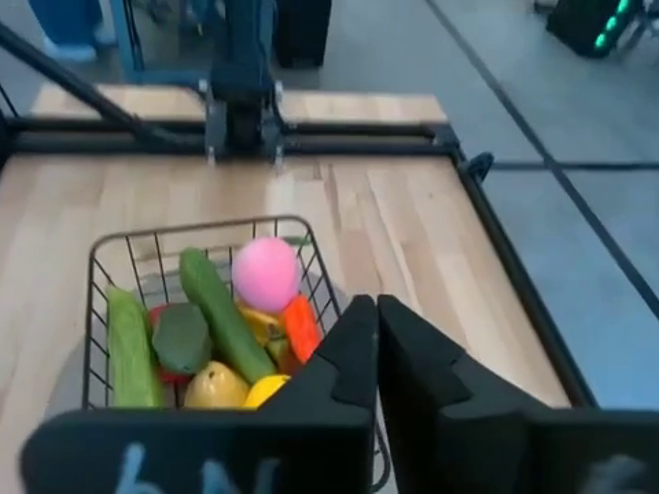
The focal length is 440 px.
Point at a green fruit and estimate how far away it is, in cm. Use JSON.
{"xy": [136, 383], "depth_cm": 38.0}
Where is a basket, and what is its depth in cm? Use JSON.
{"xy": [142, 247], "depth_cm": 59.3}
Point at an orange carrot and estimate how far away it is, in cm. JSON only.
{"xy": [298, 316], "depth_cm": 44.7}
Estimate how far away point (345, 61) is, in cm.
284.6
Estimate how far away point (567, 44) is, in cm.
360.3
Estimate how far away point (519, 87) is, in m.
2.953
